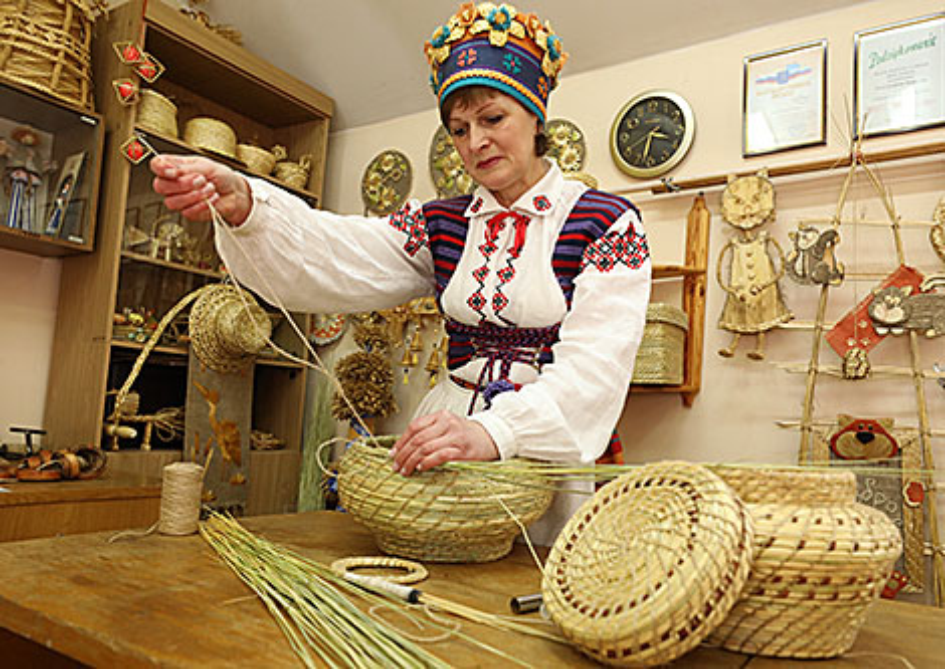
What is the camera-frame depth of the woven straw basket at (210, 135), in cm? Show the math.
Edge pixels: (184, 128), (237, 143)
Actual size across the view ≈ 20.7 cm
Apparent size = √((237 - 184)² + (143 - 128)²) = 55 px
Focal length ≈ 710 px
Distance = focal length · actual size / apparent size = 710 · 20.7 / 55 = 267.2 cm
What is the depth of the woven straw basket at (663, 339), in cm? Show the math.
Edge pixels: (663, 302), (656, 386)
Actual size across the view ≈ 25.0 cm
Apparent size = √((663 - 656)² + (386 - 302)²) = 84 px
Distance = focal length · actual size / apparent size = 710 · 25.0 / 84 = 211.3 cm
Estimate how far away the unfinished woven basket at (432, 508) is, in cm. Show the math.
Edge pixels: (336, 477), (544, 516)
Actual size across the view ≈ 25.8 cm
Apparent size = √((544 - 336)² + (516 - 477)²) = 212 px
Distance = focal length · actual size / apparent size = 710 · 25.8 / 212 = 86.4 cm
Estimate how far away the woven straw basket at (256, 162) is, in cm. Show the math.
Edge pixels: (237, 153), (275, 165)
Actual size across the view ≈ 16.6 cm
Apparent size = √((275 - 237)² + (165 - 153)²) = 40 px
Distance = focal length · actual size / apparent size = 710 · 16.6 / 40 = 294.7 cm
